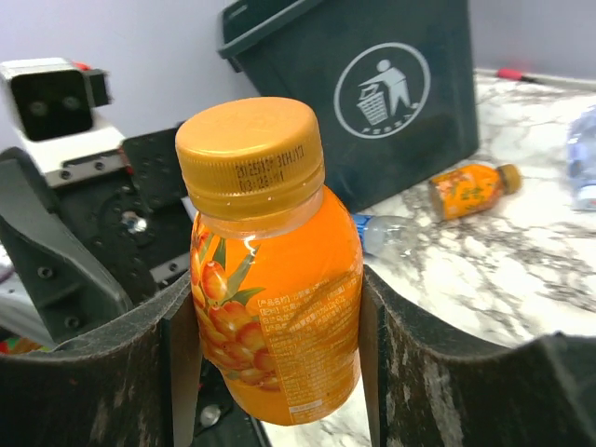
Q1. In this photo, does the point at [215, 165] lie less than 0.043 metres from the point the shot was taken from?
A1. No.

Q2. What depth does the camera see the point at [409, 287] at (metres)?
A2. It's roughly 0.499 metres from the lens.

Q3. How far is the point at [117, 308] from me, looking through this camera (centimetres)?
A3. Depth: 14.7 centimetres.

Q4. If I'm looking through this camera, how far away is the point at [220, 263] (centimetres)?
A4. About 10.2 centimetres from the camera.

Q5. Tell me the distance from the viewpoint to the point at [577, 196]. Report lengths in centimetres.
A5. About 44.6 centimetres.

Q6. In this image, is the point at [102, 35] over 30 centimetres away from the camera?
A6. Yes.

